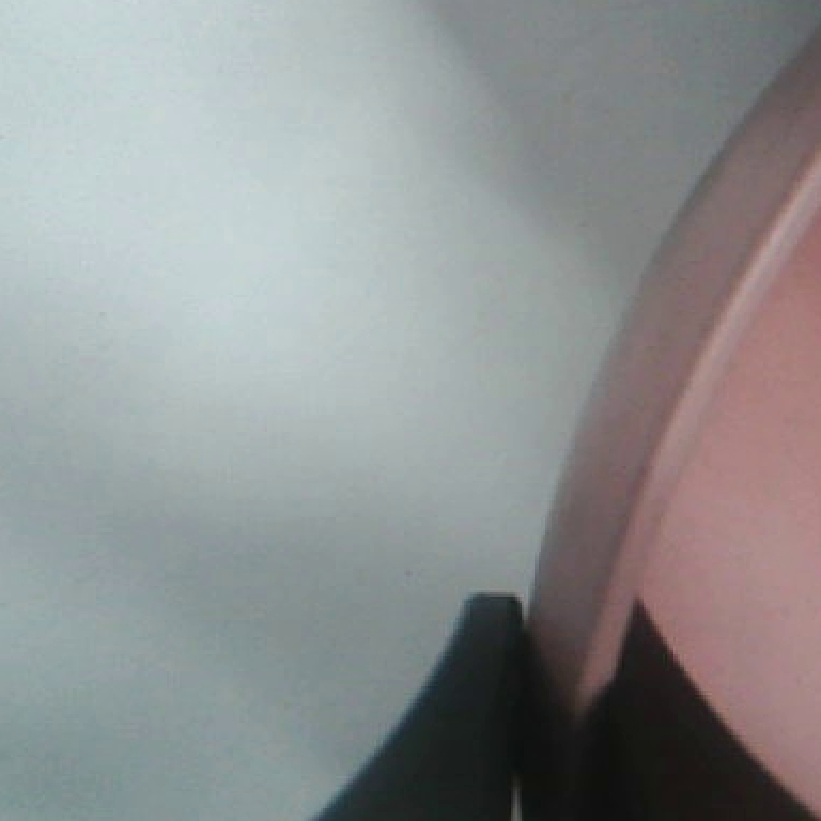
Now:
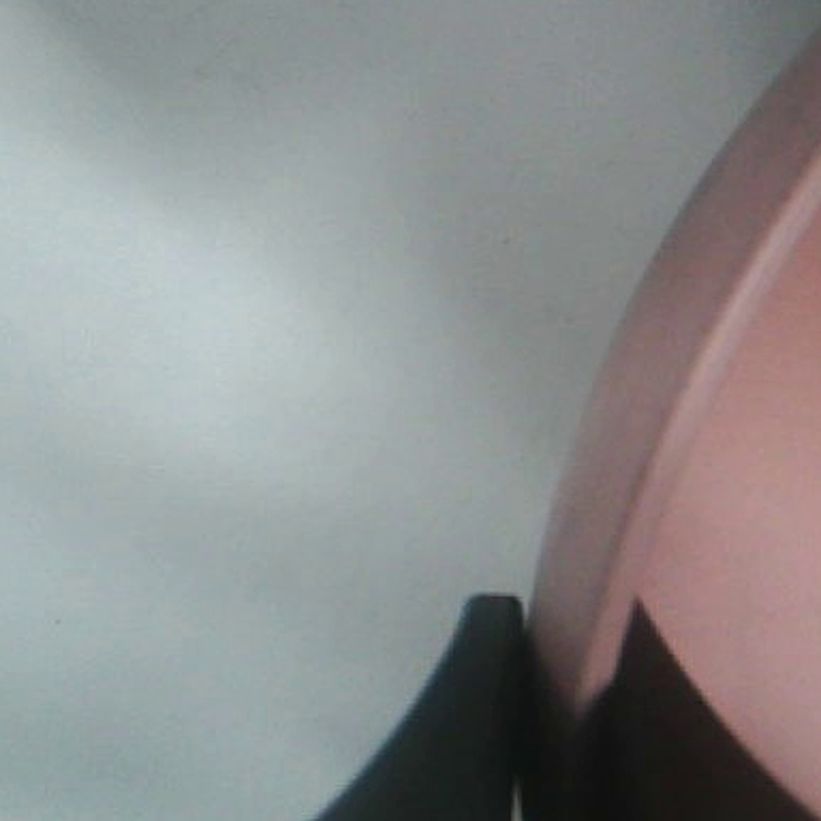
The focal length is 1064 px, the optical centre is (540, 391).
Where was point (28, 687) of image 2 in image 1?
[392, 617]
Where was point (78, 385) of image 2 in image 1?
[459, 354]
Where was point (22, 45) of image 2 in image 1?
[451, 63]
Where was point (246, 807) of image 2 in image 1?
hidden
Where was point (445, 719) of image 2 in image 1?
on the gripper
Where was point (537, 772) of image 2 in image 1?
on the gripper
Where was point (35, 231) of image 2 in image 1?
[443, 221]
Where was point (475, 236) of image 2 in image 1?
hidden
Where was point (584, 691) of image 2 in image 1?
on the gripper
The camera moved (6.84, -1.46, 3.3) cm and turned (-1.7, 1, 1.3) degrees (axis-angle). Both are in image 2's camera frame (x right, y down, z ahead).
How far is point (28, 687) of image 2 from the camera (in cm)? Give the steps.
Same point in image 1: (392, 617)
Lens distortion: small
With the camera's turn undone = (392, 617) rotated by (1.7, -1, -1.3) degrees = (379, 588)
Parallax in x = 379 - 28 = 351 px
Pixels from centre = 379 - 540 = -161 px
Depth = (focal length * move right - pixels from centre * move ahead) / parallax = (1064 * 6.84 - (-161) * 3.3) / 351 = (7277.76 - (-531.3)) / 351 = 7809.06 / 351 = 22.2 cm
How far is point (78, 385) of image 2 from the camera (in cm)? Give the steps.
Same point in image 1: (459, 354)
Lens distortion: small
With the camera's turn undone = (459, 354) rotated by (1.7, -1, -1.3) degrees = (439, 324)
Parallax in x = 439 - 78 = 361 px
Pixels from centre = 439 - 540 = -101 px
Depth = (focal length * move right - pixels from centre * move ahead) / parallax = (1064 * 6.84 - (-101) * 3.3) / 361 = (7277.76 - (-333.3)) / 361 = 7611.06 / 361 = 21.1 cm
